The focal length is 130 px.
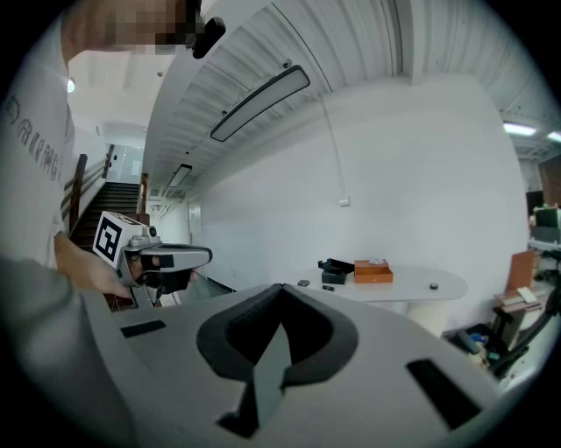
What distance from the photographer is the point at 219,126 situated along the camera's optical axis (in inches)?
44.69

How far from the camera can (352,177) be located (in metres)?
1.040

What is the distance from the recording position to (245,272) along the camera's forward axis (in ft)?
6.387

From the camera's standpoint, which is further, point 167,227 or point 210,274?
point 167,227

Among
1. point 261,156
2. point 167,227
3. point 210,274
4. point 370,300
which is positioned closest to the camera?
point 370,300

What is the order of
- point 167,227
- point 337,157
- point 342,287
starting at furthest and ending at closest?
point 167,227 → point 337,157 → point 342,287

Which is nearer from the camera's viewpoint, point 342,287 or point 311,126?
point 342,287

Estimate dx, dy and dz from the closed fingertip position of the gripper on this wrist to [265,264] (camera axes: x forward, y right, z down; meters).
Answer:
(1.587, -0.210, 0.505)

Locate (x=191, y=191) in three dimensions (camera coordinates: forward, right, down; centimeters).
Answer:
(351.3, -271.4, -94.1)

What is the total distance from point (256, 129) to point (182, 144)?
1.301 metres

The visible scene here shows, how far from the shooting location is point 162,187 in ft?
9.938

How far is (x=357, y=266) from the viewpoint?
85.2 cm

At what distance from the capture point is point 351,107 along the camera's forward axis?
968mm

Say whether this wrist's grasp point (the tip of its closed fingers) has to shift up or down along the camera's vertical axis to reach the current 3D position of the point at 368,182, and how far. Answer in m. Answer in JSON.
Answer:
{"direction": "up", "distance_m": 0.384}

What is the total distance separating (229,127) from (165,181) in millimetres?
3143

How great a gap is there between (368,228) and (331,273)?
1.675 ft

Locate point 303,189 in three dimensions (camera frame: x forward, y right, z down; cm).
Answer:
(133.2, 22.6, -33.8)

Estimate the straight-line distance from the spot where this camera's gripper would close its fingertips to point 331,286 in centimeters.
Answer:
79.4

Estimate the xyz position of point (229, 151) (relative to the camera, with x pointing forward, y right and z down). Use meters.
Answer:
(2.198, -0.968, -1.305)

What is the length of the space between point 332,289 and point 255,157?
181.1 cm

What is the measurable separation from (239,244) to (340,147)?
1844 mm

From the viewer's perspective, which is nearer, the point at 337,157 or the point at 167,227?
the point at 337,157

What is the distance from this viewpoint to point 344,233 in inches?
43.25

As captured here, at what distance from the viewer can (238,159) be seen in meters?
2.010

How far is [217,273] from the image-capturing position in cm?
253.9

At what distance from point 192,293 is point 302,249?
2.343 metres

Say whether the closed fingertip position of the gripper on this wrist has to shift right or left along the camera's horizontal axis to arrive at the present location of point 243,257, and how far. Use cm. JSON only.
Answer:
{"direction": "left", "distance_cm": 58.5}
